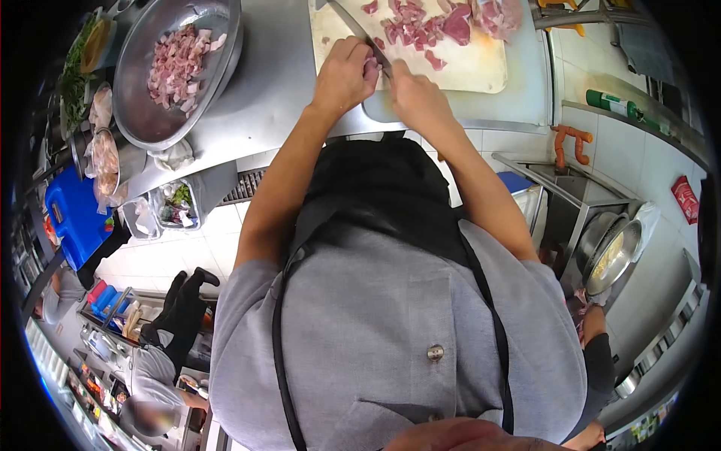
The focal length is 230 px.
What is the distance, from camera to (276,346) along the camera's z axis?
0.524 ft

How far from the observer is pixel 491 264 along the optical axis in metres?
0.211

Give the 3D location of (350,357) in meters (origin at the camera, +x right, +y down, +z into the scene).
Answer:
(-0.010, 0.091, 0.150)

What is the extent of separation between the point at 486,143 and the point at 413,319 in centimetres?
143.5

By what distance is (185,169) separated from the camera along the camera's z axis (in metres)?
0.407

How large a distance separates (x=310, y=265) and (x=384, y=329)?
0.096 m

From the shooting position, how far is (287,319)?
174mm

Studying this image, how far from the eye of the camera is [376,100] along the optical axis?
1.136 feet

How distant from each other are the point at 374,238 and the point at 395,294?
6.8cm

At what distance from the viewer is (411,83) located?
259mm

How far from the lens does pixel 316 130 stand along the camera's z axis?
0.987 feet

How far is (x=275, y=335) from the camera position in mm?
167

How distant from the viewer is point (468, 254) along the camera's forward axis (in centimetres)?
20.9

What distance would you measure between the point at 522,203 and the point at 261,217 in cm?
123.2

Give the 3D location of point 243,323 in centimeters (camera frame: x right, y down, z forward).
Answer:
(-11.6, 8.8, 18.6)

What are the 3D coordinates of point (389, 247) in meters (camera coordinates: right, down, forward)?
(0.023, 0.015, 0.211)
